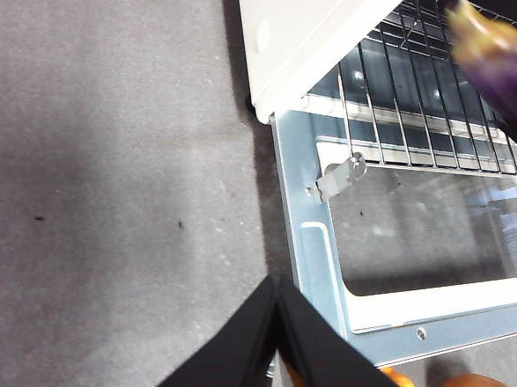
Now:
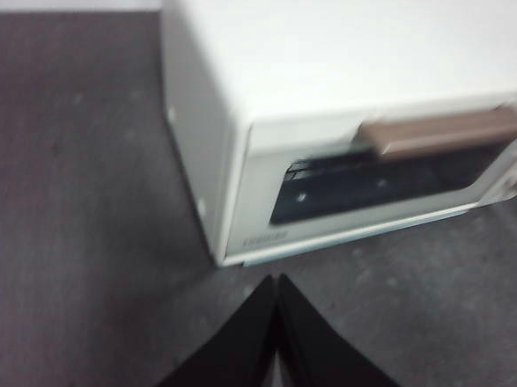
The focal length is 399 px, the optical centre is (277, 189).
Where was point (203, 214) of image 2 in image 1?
[261, 48]
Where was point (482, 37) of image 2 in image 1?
out of view
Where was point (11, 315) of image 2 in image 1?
out of view
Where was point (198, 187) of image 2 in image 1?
[264, 9]
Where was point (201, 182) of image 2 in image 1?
[276, 0]
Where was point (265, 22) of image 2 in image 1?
out of view
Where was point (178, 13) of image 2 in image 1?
out of view
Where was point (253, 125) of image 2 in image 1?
out of view
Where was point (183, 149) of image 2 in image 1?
out of view
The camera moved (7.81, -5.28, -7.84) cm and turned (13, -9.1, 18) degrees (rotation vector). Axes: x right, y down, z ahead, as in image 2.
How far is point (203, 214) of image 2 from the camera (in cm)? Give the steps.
Match in image 1: (261, 48)
Lens distortion: small
Without the rotation = (261, 48) rotated by (-13, 9.1, -18) degrees = (296, 144)
Parallax in x = 296 - 203 = 93 px
Pixels from centre = 296 - 277 = 19 px
Depth = (focal length · move right - pixels from centre · move ahead) / parallax = (399 · 7.81 - 19 · (-7.84)) / 93 = (3116.19 - (-148.96)) / 93 = 3265.15 / 93 = 35.1 cm
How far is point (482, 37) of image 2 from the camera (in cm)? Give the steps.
Match in image 1: out of view, so can't triangulate
Estimated depth ≈ 32.0 cm
